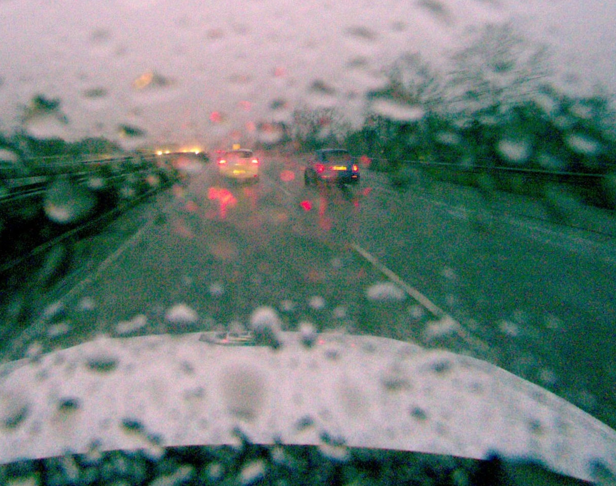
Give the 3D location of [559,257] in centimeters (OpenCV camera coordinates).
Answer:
(330, 12, 742)

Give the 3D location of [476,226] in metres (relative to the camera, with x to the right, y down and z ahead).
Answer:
(3.16, -0.38, 10.28)

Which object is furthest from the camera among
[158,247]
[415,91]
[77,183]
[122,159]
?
[415,91]

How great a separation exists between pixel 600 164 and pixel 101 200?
109ft

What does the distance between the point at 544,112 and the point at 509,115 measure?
75.3 inches

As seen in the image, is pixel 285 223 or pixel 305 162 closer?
pixel 285 223

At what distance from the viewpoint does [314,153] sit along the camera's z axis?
1708 centimetres

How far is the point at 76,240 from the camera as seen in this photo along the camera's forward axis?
26.3 feet

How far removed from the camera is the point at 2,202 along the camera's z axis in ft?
25.2

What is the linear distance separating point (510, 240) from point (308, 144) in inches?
384

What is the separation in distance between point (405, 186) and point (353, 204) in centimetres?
182

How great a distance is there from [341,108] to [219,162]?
5.50m

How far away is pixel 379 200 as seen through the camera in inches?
685

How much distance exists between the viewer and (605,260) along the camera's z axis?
7287 millimetres

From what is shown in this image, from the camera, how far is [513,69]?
2485cm

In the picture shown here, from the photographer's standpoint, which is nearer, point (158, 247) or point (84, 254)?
point (84, 254)

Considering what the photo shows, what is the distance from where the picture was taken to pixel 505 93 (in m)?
26.1

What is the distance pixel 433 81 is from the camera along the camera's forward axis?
33.6 metres

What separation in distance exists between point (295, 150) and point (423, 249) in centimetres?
1022

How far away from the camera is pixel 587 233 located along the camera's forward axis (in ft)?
31.9

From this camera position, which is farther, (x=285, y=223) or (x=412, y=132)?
(x=412, y=132)

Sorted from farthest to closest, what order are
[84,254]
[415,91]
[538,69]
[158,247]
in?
[415,91] → [538,69] → [158,247] → [84,254]

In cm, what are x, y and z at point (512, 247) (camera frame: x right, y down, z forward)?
(290, -1, 789)
